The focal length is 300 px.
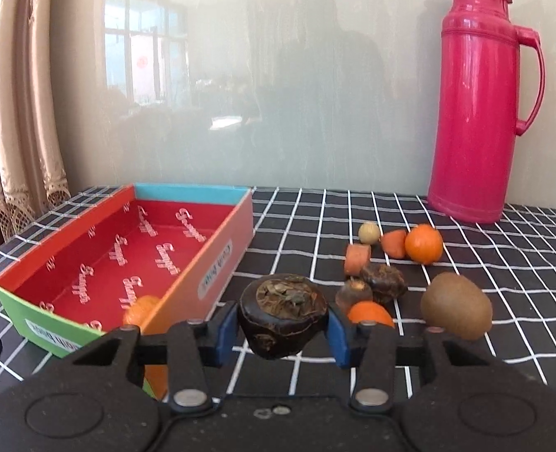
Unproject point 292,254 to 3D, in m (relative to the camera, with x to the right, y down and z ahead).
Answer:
(0.016, 0.031, 0.334)

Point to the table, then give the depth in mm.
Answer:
[538,245], 324 mm

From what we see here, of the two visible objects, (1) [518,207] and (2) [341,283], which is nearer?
(2) [341,283]

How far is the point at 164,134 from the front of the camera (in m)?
0.57

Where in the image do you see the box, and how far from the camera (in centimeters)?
(223,245), 26.9 centimeters

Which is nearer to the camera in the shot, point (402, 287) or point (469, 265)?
point (402, 287)

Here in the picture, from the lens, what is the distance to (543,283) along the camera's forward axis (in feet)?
0.82

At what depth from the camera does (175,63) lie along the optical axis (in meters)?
0.50

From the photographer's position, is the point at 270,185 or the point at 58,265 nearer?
the point at 58,265

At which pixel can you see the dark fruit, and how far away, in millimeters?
[283,316], 111 millimeters

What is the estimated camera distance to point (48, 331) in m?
0.16

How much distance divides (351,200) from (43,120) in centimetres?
66.9

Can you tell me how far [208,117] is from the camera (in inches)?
21.18

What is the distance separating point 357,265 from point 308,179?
0.30m

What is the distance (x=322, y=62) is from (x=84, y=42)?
52.8 cm

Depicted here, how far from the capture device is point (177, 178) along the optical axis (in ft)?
1.97

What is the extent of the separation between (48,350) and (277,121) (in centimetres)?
47.8

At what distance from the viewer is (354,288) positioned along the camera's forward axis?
0.24 meters

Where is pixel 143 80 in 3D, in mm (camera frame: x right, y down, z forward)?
(-268, -291, 524)

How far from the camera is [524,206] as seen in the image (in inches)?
17.67
